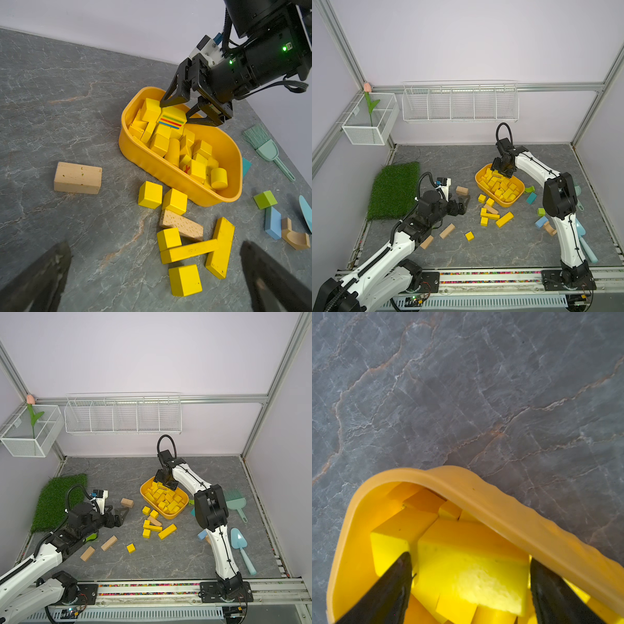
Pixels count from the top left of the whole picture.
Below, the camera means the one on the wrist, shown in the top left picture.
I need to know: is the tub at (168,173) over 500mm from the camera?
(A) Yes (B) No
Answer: B
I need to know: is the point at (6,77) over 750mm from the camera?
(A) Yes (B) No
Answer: B
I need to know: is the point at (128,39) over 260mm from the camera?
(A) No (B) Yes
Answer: B
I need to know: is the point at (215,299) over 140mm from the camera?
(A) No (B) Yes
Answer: B
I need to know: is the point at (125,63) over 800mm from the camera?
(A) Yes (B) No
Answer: B
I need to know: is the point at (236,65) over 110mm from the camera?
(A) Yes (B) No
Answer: A
